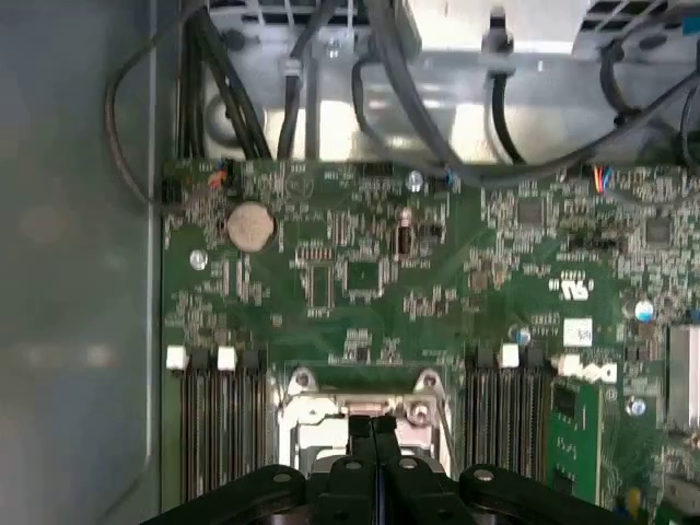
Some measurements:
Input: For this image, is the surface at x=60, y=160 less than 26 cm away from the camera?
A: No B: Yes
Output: B
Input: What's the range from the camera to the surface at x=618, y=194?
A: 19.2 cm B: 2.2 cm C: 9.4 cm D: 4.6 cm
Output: A
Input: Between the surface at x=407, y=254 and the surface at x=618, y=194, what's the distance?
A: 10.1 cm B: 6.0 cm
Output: A
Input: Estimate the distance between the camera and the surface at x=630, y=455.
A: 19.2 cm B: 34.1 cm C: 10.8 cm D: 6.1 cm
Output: A
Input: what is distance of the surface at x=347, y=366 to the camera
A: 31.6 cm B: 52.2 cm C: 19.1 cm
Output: C
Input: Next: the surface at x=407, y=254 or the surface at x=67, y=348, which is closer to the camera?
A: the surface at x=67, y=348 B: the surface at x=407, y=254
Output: A
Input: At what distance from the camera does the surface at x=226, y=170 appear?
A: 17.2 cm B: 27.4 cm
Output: A
